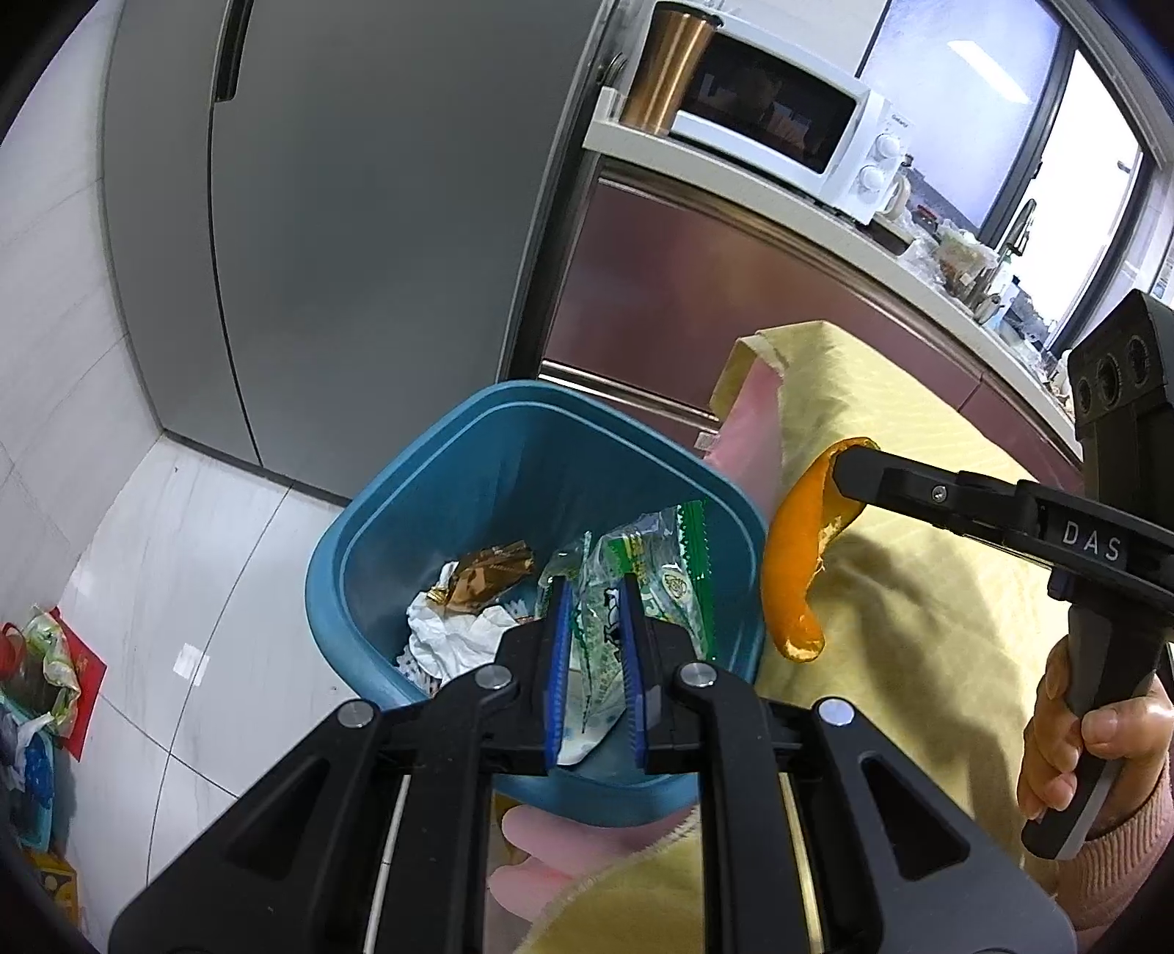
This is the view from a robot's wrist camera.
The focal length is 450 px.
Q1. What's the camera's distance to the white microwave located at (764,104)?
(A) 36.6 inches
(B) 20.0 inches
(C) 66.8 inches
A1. B

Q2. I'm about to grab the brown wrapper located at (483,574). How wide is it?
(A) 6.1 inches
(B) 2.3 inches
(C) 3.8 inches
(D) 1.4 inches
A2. D

